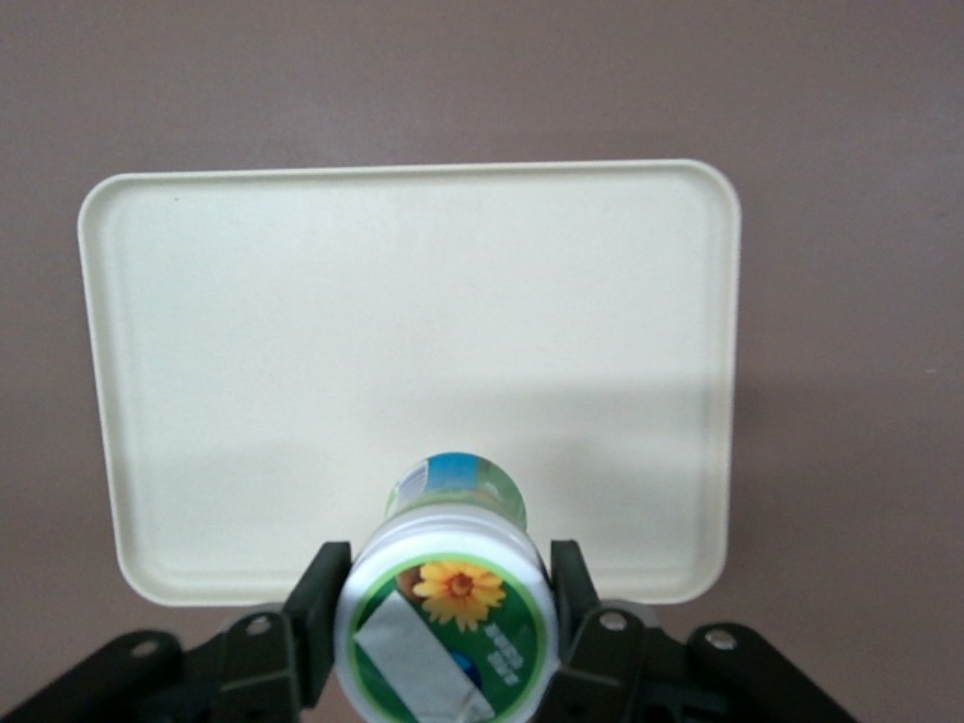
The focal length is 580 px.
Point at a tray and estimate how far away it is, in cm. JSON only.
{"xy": [306, 332], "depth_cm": 35.3}
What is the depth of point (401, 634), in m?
0.13
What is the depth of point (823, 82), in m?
0.33
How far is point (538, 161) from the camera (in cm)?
33.8
